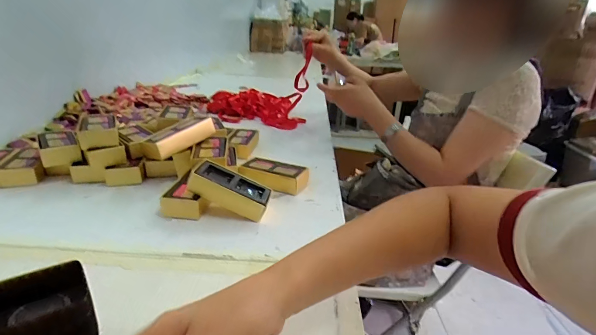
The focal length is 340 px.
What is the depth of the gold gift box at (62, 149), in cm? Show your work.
Endpoints: (38, 149), (80, 149)
Real size ≈ 7.4 cm
Apparent size = 80 - 38 = 42 px
Depth = focal length * real size / apparent size = 340 * 7.4 / 42 = 59.9 cm
